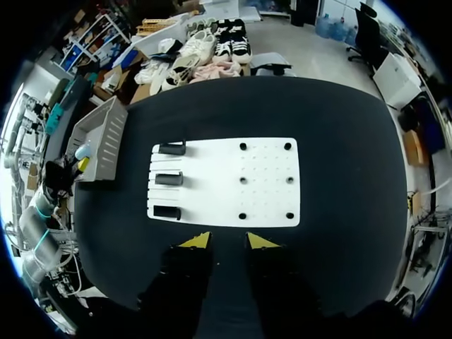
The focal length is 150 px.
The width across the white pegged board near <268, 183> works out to 158 mm.
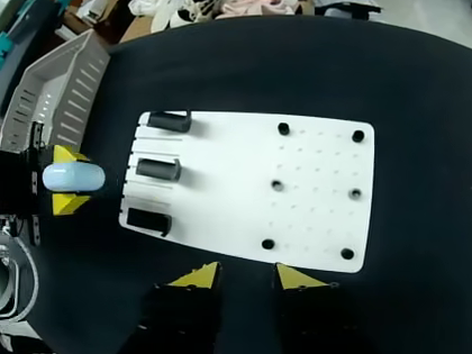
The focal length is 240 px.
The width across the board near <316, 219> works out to 160 mm.
